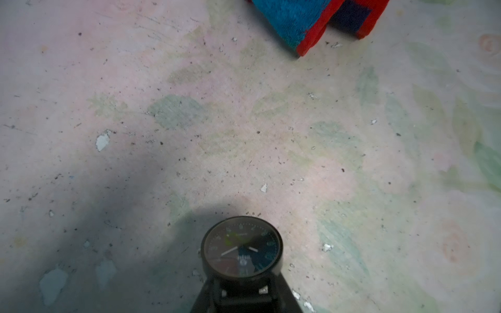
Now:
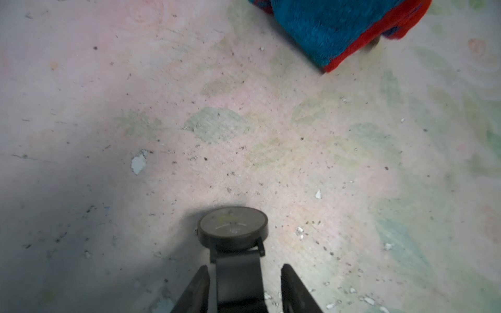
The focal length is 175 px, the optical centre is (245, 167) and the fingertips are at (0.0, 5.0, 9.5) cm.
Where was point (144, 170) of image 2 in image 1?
[106, 148]
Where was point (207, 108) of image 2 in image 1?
[170, 95]
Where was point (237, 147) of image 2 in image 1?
[192, 135]
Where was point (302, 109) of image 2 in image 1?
[264, 103]
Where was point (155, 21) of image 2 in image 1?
[136, 9]
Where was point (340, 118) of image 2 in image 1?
[304, 114]
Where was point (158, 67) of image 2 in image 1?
[132, 54]
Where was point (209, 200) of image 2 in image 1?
[158, 181]
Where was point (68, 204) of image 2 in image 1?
[41, 170]
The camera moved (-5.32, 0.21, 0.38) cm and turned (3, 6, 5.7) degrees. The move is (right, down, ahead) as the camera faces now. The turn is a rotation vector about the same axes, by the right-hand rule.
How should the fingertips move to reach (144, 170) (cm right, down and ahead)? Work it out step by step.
Match in image 1: (106, 148)
Lens distortion: small
Without the rotation = (106, 148) rotated by (-3, -6, -5.7) degrees = (73, 172)
Disparity in x = 73 - 144 = -71 px
Pixels from centre = 73 - 245 = -172 px
Depth = (focal length * move right - pixels from centre * move ahead) / disparity = (175 * (-5.32) - (-172) * 0.38) / (-71) = (-931 - (-65.36)) / (-71) = -865.64 / (-71) = 12.2 cm
Right of the camera = (x - centre x) * depth / focal length = (144 - 245) * 12.2 / 175 = -7.0 cm
Down from the camera = (y - centre y) * depth / focal length = (170 - 167) * 12.2 / 175 = 0.2 cm
From the fingertips = (right, down, depth) - fingertips = (-7.0, 0.2, 12.2) - (0.0, 5.0, 9.5) = (-7.0, -4.8, 2.7) cm
Between the fingers? no
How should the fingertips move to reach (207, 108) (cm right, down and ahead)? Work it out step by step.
Match in image 1: (170, 95)
Lens distortion: small
Without the rotation = (170, 95) rotated by (-3, -6, -5.7) degrees = (142, 111)
Disparity in x = 142 - 207 = -65 px
Pixels from centre = 142 - 245 = -103 px
Depth = (focal length * move right - pixels from centre * move ahead) / disparity = (175 * (-5.32) - (-103) * 0.38) / (-65) = (-931 - (-39.14)) / (-65) = -891.86 / (-65) = 13.7 cm
Right of the camera ≈ -3.0 cm
Down from the camera ≈ -4.3 cm
From the fingertips = (right, down, depth) - fingertips = (-3.0, -4.3, 13.7) - (0.0, 5.0, 9.5) = (-3.0, -9.3, 4.2) cm
Between the fingers? no
